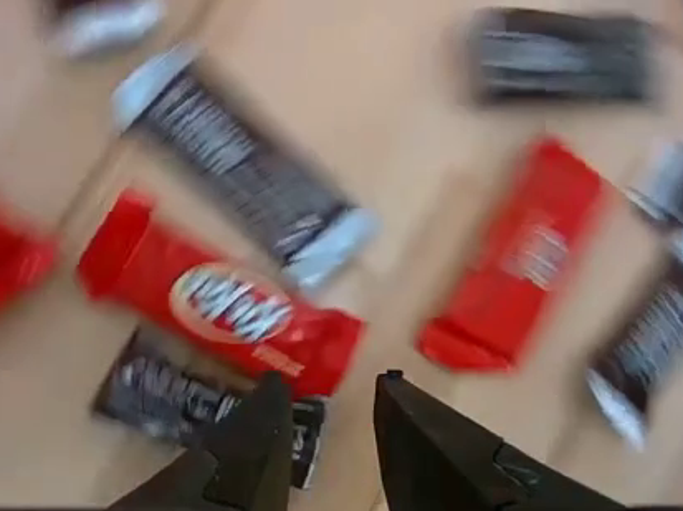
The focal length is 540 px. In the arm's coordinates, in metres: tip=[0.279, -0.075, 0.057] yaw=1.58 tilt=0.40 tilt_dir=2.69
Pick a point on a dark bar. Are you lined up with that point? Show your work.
Dark bar: at (186, 397)
Where the gripper would land: (282, 364)
Offset right in the picture ≈ -0.031 m
Offset up in the picture ≈ -0.010 m
Picture right, in the arm's axes = (cos(yaw), sin(yaw)) = (cos(1.58), sin(1.58)) = (-0.009, 1.000)
Picture up, in the arm's axes = (-sin(yaw), cos(yaw)) = (-1.000, -0.009)
Move = offset right · picture right + offset up · picture up = -0.031 · (-0.009, 1.000) + (-0.010) · (-1.000, -0.009) = (0.010, -0.031) m
New position = tip + move = (0.279, -0.075) + (0.010, -0.031) = (0.289, -0.106) m
Distance to move = √(0.010² + (-0.031)²) = 0.033 m
Lined up (within 0.02 m)? 0.033 ≥ 0.02, so no
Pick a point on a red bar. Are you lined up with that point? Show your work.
Red bar: at (219, 306)
Where the gripper would land: (282, 364)
Offset right in the picture ≈ -0.021 m
Offset up in the picture ≈ 0.018 m
Picture right, in the arm's axes = (cos(yaw), sin(yaw)) = (cos(1.58), sin(1.58)) = (-0.009, 1.000)
Picture up, in the arm's axes = (-sin(yaw), cos(yaw)) = (-1.000, -0.009)
Move = offset right · picture right + offset up · picture up = -0.021 · (-0.009, 1.000) + 0.018 · (-1.000, -0.009) = (-0.018, -0.021) m
New position = tip + move = (0.279, -0.075) + (-0.018, -0.021) = (0.261, -0.096) m
Distance to move = √((-0.018)² + (-0.021)²) = 0.028 m
Lined up (within 0.02 m)? 0.028 ≥ 0.02, so no
